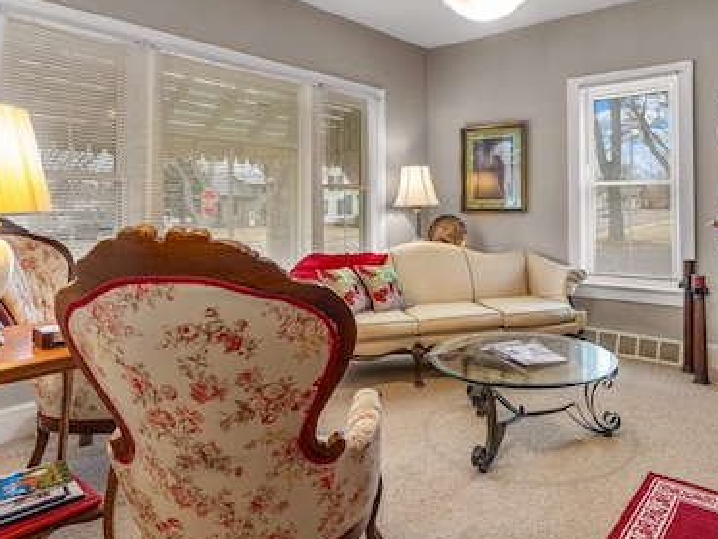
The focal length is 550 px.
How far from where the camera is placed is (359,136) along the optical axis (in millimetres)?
4772

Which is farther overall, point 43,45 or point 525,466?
point 43,45

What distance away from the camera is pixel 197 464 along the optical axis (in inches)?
51.4

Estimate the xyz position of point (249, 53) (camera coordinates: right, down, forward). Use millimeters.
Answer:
(-747, -1529, 3885)

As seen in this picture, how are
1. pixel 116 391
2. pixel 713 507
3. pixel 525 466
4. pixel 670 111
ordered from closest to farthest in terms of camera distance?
pixel 116 391
pixel 713 507
pixel 525 466
pixel 670 111

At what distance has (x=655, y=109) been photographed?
12.6 ft

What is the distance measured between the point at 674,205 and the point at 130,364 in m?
3.89

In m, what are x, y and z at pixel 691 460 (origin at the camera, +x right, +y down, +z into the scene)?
(1.53, 0.88, 2.41)

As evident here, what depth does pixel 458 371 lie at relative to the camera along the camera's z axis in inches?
101

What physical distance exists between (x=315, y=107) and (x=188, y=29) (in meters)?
1.10

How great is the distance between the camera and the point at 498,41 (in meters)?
4.67

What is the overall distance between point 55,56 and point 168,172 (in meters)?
0.85

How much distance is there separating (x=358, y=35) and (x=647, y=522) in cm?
407

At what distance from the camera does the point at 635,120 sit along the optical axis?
3.98 metres

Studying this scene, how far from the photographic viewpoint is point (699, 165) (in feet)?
11.9

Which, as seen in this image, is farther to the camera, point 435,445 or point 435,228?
point 435,228

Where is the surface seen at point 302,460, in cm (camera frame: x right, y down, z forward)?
(-12, 43, 134)

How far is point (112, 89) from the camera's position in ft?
10.9

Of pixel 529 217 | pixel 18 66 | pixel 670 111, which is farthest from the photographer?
pixel 529 217

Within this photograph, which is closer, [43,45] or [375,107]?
[43,45]

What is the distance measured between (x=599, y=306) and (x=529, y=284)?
59 centimetres

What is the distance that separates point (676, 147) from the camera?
373 centimetres

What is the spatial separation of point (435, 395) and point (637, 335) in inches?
70.3
